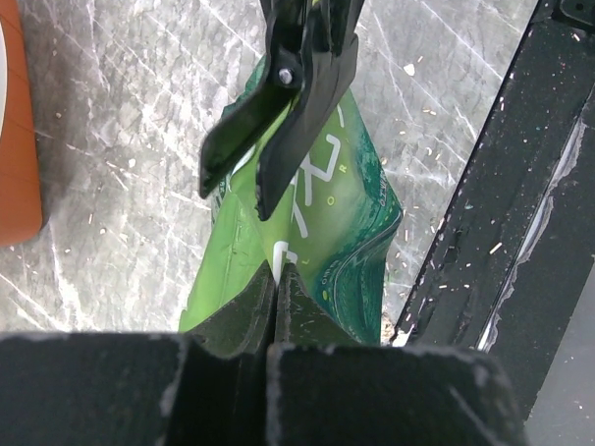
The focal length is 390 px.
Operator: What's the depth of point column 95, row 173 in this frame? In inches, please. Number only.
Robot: 12.8
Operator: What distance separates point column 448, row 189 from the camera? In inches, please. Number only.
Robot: 12.1
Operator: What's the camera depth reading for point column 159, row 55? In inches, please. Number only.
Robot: 12.8
